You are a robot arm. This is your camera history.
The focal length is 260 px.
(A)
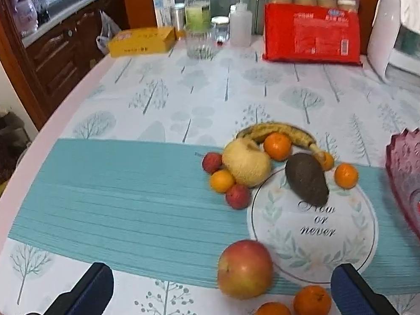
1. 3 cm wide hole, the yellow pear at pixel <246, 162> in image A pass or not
No
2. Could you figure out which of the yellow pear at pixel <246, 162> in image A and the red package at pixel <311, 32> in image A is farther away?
Out of the yellow pear at pixel <246, 162> in image A and the red package at pixel <311, 32> in image A, the one further from the camera is the red package.
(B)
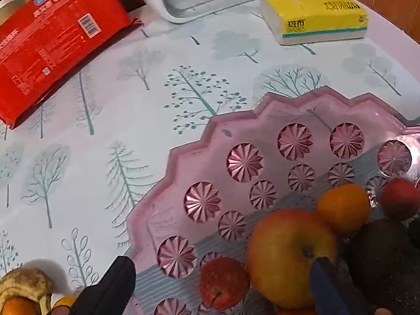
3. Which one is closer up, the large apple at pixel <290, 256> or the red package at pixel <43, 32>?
Depth-wise, of the large apple at pixel <290, 256> and the red package at pixel <43, 32>, the nearer is the large apple.
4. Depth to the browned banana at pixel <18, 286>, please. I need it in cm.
The browned banana at pixel <18, 286> appears at a camera distance of 19.4 cm.
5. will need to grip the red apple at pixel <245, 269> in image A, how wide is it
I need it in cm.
The real-world width of the red apple at pixel <245, 269> in image A is close to 6.1 cm.
